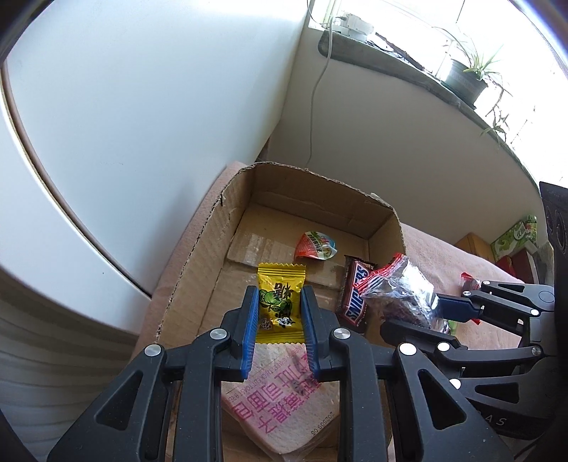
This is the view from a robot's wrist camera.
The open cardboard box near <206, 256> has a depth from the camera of 6.6 in.
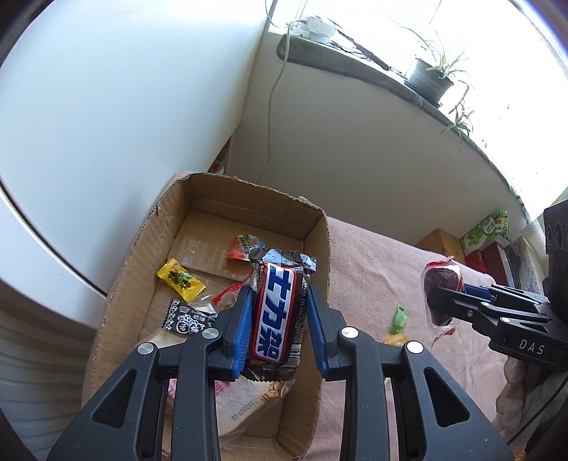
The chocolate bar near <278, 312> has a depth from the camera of 4.3 in.
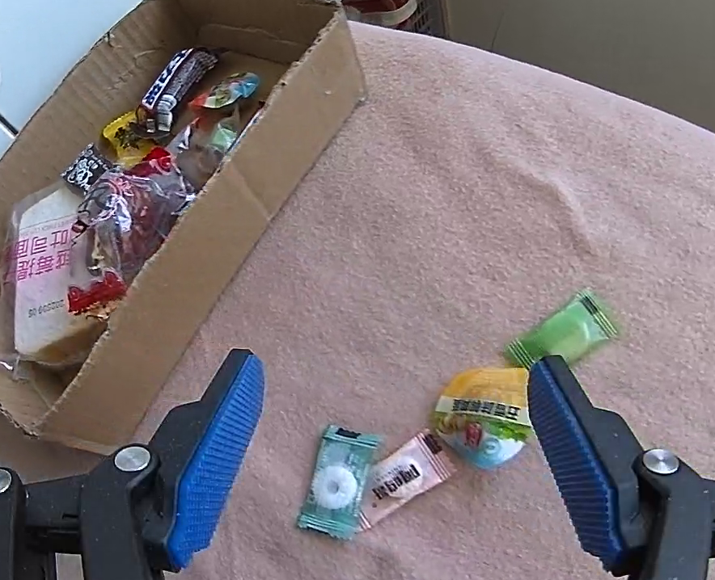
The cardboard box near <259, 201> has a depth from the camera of 9.3 in.
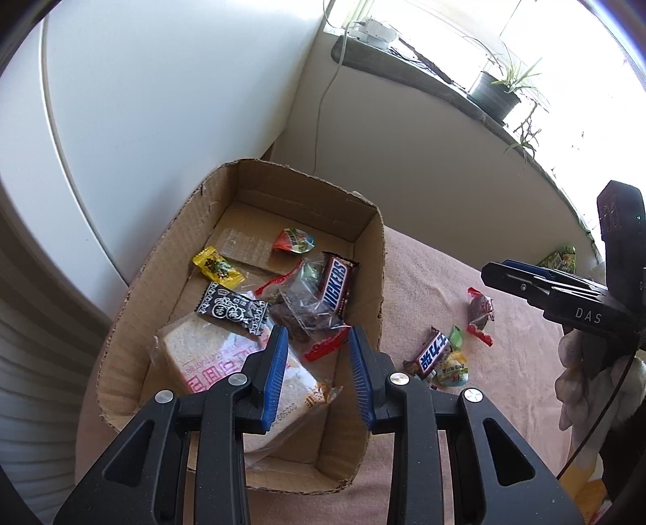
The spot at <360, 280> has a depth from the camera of 9.4 in.
